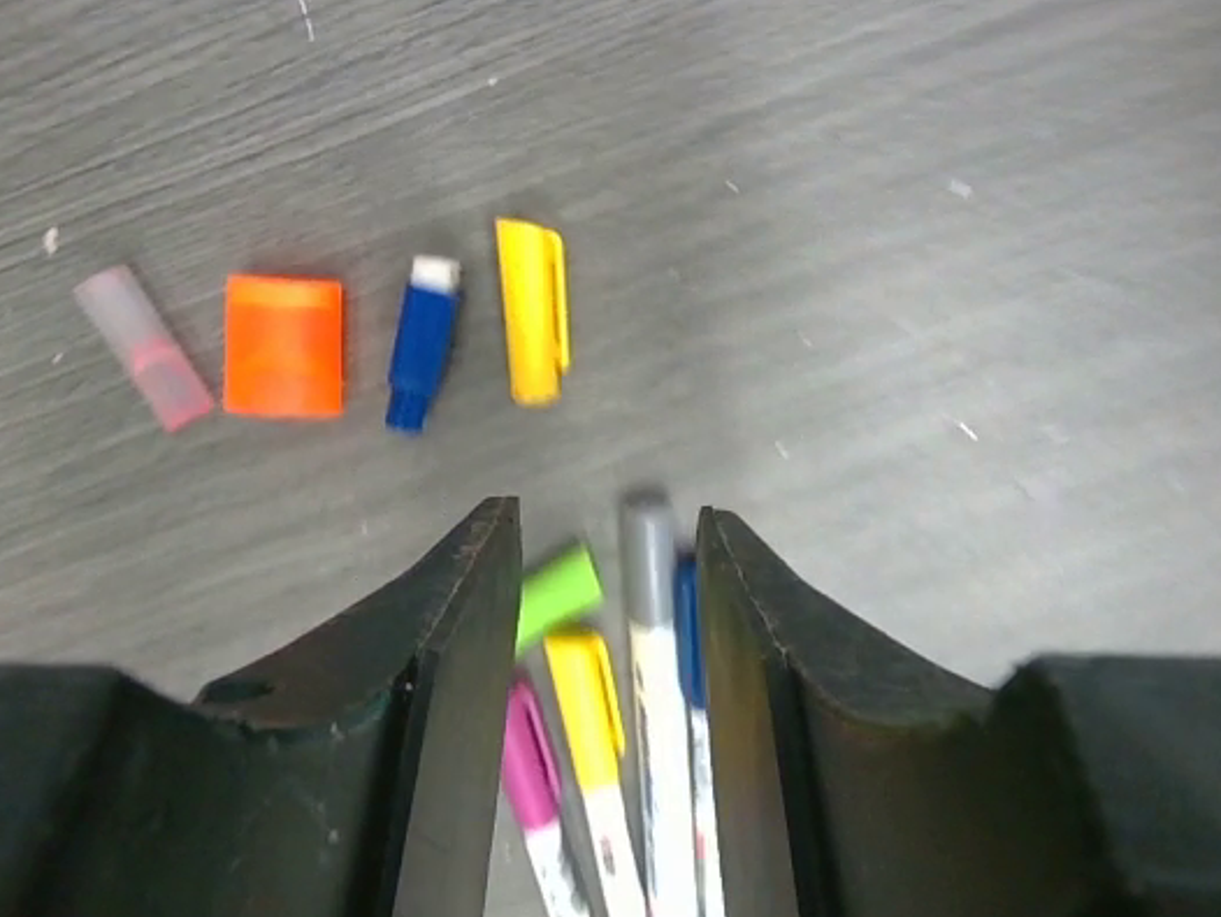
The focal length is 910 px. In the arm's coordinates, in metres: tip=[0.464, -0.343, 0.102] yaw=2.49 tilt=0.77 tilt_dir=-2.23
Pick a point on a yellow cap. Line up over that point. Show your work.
Yellow cap: at (532, 251)
Where the gripper would land: (604, 452)
Offset right in the image ≈ -0.016 m
Offset up in the image ≈ 0.048 m
Image right, in the arm's axes = (cos(yaw), sin(yaw)) = (cos(2.49), sin(2.49)) = (-0.795, 0.606)
Image up, in the arm's axes = (-sin(yaw), cos(yaw)) = (-0.606, -0.795)
Move = offset right * image right + offset up * image up = -0.016 * (-0.795, 0.606) + 0.048 * (-0.606, -0.795) = (-0.016, -0.048) m
Target = tip + move = (0.464, -0.343) + (-0.016, -0.048) = (0.448, -0.391) m
Length of the move = sqrt((-0.016)^2 + (-0.048)^2) = 0.051 m
Already lined up (within 0.02 m)? 0.051 >= 0.02, so no
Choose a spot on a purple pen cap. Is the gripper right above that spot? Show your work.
Purple pen cap: at (532, 778)
Where the gripper would land: (604, 452)
Offset right in the image ≈ -0.017 m
Offset up in the image ≈ -0.083 m
Image right, in the arm's axes = (cos(yaw), sin(yaw)) = (cos(2.49), sin(2.49)) = (-0.795, 0.606)
Image up, in the arm's axes = (-sin(yaw), cos(yaw)) = (-0.606, -0.795)
Move = offset right * image right + offset up * image up = -0.017 * (-0.795, 0.606) + (-0.083) * (-0.606, -0.795) = (0.064, 0.056) m
Target = tip + move = (0.464, -0.343) + (0.064, 0.056) = (0.528, -0.287) m
Length of the move = sqrt(0.064^2 + 0.056^2) = 0.085 m
Lined up (within 0.02 m)? 0.085 >= 0.02, so no
